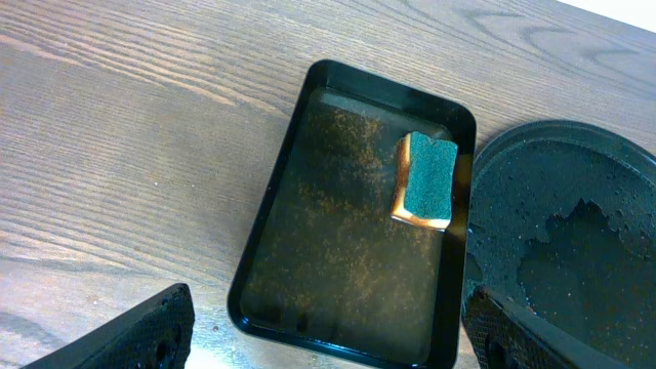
- Edge to edge, how wide is the sponge at x=426, y=154 (cm)?
= 5.3
- What's the overall length of the sponge at x=426, y=154 (cm)?
= 9.2
- Give an estimate of the distance between the sponge at x=426, y=154 and the rectangular black tray at x=346, y=288. Use cm.
= 15.3
- Find the distance between the rectangular black tray at x=346, y=288 and the camera. Use cm.
= 29.9
- What's the depth of the sponge at x=426, y=154 in this frame (cm)?
= 33.6
